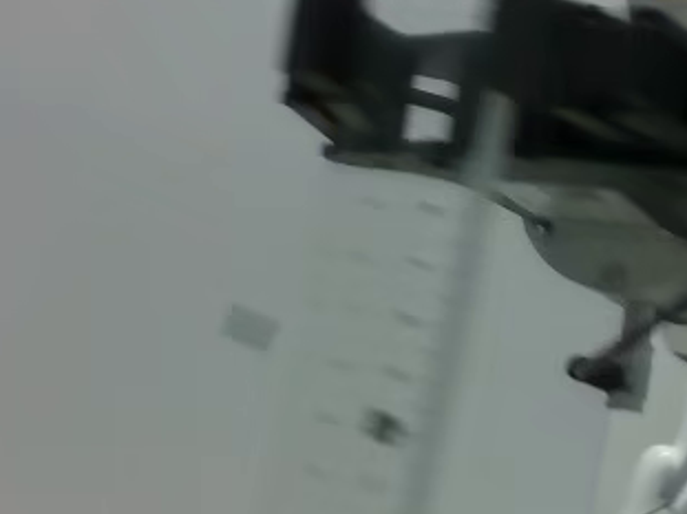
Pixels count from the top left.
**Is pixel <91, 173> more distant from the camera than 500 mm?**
Yes.

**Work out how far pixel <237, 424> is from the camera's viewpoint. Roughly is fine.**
Somewhere near 756 mm.

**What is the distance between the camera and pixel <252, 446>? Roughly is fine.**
Roughly 755 mm.

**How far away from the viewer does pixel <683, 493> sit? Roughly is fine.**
It's about 1822 mm away.

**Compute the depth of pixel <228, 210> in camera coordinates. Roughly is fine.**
Looks like 759 mm.

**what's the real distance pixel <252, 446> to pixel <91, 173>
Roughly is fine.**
roughly 182 mm

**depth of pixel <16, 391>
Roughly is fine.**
767 mm.

